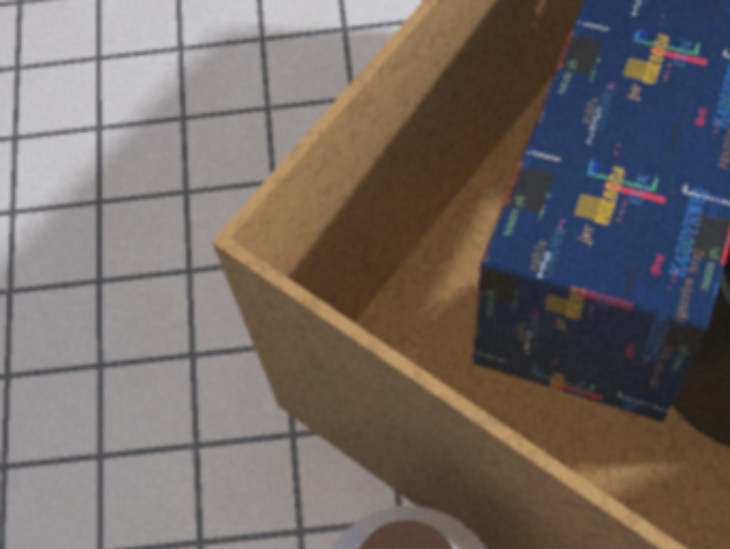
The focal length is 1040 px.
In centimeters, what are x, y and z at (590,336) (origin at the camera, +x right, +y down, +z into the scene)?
(7.0, 1.9, 32.6)

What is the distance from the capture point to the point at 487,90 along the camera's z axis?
0.48 meters

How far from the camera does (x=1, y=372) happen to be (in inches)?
19.88

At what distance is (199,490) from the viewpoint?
0.47m

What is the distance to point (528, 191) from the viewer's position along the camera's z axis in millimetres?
329

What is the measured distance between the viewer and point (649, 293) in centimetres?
30.7

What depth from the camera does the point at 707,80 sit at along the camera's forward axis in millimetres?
350

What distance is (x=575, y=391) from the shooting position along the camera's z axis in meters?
0.36

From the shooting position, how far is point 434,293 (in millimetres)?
508

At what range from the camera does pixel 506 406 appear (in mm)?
482
